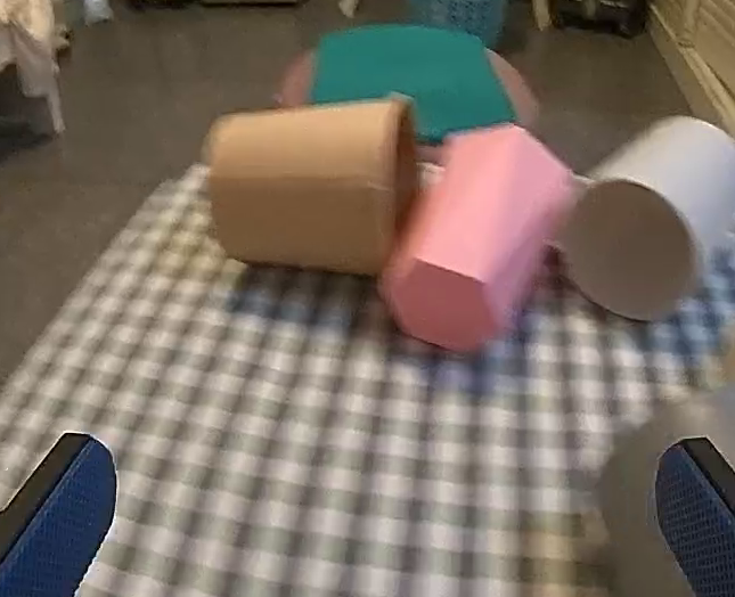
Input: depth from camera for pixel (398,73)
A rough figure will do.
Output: The camera is 26 in from pixel (398,73).
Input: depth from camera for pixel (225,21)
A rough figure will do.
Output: The camera is 95 in from pixel (225,21).
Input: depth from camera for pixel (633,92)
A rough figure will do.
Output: The camera is 72 in from pixel (633,92).
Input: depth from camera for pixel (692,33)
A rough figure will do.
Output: The camera is 70 in from pixel (692,33).
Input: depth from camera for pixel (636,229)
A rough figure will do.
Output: The camera is 11 in from pixel (636,229).
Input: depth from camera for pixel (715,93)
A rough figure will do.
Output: The camera is 60 in from pixel (715,93).
